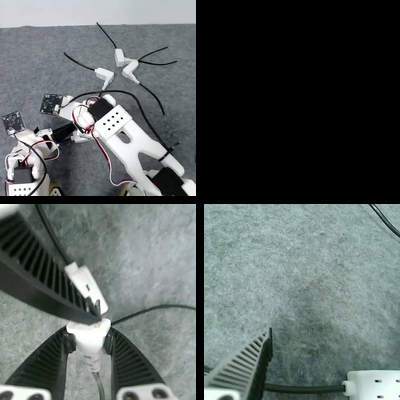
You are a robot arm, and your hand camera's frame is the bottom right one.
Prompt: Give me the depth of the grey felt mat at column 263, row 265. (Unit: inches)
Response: About 7.4 in from the camera.

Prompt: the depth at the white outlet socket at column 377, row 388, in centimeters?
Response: The white outlet socket at column 377, row 388 sits about 15.3 cm away.

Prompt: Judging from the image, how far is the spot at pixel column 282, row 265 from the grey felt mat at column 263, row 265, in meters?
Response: Around 0.019 m, point to point.

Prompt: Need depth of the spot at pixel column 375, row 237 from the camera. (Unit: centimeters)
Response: Maybe 25.8 cm.

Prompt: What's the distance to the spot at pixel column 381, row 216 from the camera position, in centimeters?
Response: Depth: 26.1 cm.

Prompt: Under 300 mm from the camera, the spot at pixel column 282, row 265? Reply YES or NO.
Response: YES.

